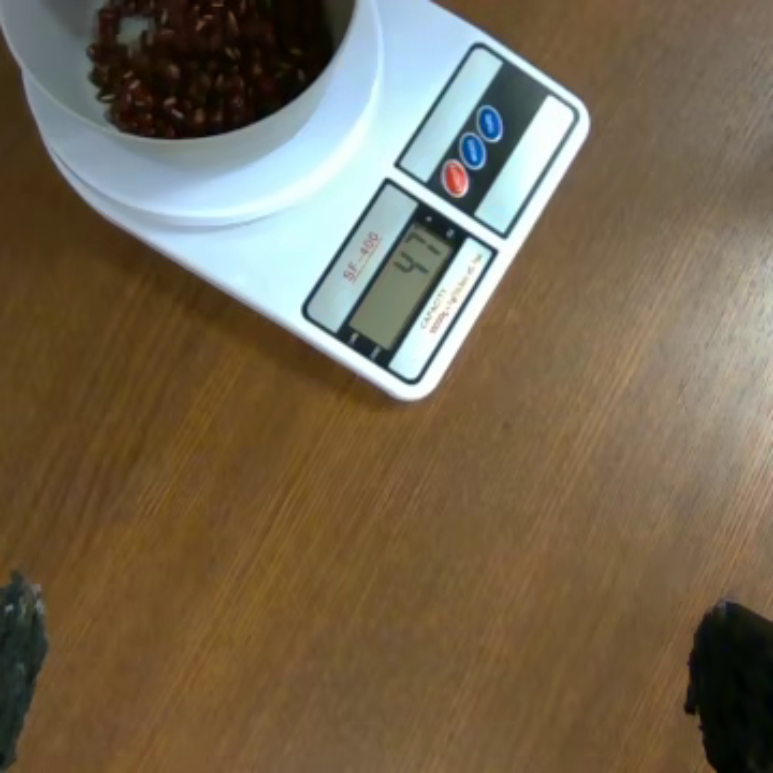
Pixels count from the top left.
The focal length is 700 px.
To line the gripper up with the bowl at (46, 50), it needs to move 11.6 cm left.
The lateral shift required before the jaws line up with the scale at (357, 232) is 0.9 cm left.
In the wrist camera image, the vertical offset of the bowl from the gripper's pointing line is 7.2 cm up.
